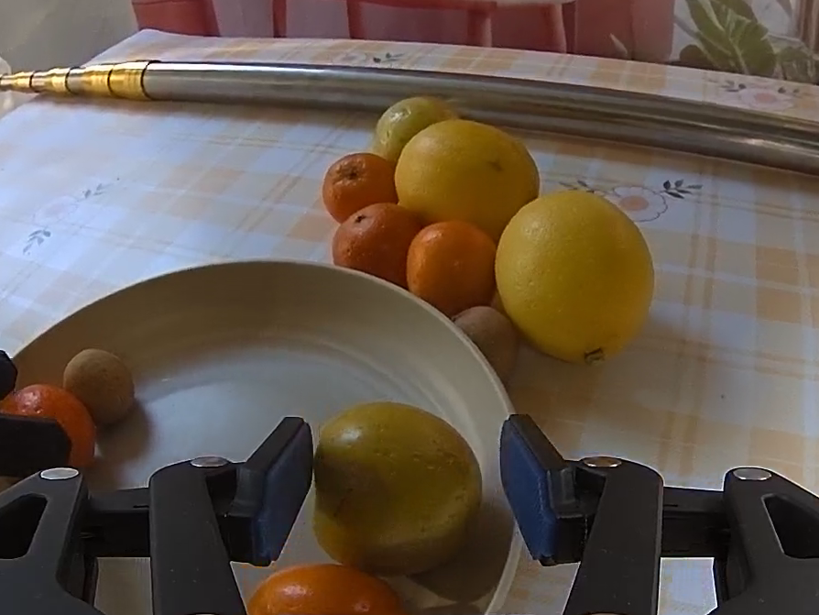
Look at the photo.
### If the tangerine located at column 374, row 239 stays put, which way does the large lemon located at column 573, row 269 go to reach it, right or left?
left

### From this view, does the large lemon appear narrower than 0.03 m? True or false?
False.

